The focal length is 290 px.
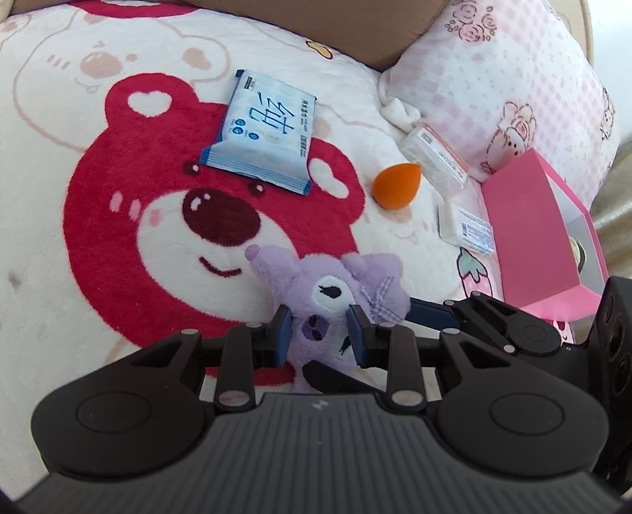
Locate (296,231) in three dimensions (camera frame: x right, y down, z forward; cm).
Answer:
(-1.6, -0.9, 21.3)

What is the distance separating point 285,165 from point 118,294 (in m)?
0.142

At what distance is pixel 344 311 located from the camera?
0.156 m

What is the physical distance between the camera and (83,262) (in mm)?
131

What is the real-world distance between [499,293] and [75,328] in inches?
16.24

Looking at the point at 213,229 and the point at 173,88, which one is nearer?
the point at 213,229

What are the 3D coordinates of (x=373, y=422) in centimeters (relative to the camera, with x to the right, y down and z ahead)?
(1.1, 3.7, 5.3)

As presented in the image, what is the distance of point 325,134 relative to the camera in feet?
0.884

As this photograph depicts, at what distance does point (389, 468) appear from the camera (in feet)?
0.132

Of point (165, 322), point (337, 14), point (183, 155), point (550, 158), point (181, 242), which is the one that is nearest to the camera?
point (165, 322)

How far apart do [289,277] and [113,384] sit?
0.104m

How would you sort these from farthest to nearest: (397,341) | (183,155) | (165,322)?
1. (183,155)
2. (165,322)
3. (397,341)

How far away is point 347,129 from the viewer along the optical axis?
28.7 cm

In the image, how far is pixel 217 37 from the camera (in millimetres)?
249

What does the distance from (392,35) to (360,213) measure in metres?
0.270

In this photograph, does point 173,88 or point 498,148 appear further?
point 498,148

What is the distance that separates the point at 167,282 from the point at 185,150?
0.320ft

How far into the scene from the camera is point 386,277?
0.603ft

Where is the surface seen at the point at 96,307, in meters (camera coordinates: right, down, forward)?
(-0.123, 0.035, 0.127)

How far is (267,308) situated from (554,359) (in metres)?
0.181

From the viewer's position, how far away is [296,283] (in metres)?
0.151

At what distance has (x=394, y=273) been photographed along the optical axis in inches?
7.37
